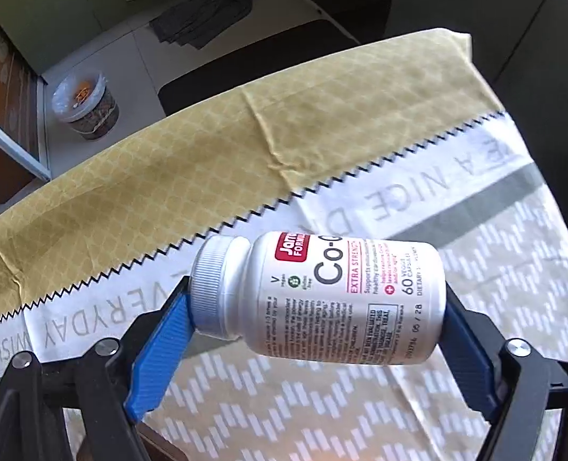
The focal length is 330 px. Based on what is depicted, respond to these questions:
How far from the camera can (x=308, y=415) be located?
0.180m

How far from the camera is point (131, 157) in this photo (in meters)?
0.208

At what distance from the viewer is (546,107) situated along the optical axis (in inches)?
20.18

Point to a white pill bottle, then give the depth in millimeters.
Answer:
(321, 298), 97 millimeters

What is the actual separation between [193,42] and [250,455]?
1.447 meters

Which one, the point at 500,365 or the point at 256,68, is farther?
the point at 256,68

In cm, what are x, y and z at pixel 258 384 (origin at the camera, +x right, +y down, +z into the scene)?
(-1.7, 9.6, 18.7)

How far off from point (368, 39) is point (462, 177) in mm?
1011

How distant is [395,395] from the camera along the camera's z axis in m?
0.180

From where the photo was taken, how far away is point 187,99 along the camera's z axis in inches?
44.28

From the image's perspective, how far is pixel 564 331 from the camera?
0.579 ft

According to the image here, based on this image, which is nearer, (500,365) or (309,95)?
(500,365)

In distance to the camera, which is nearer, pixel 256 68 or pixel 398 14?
pixel 398 14

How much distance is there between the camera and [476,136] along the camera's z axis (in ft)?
0.721

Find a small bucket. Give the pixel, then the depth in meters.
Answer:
[86,104], 0.936 meters

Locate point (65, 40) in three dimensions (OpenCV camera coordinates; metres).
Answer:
(-1.054, -0.838, 1.089)

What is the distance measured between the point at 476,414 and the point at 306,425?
0.378 ft

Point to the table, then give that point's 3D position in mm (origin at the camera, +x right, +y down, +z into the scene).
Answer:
(155, 178), at (-89, -34, 213)

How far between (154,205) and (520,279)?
26.8 centimetres

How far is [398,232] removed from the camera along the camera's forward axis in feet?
0.683
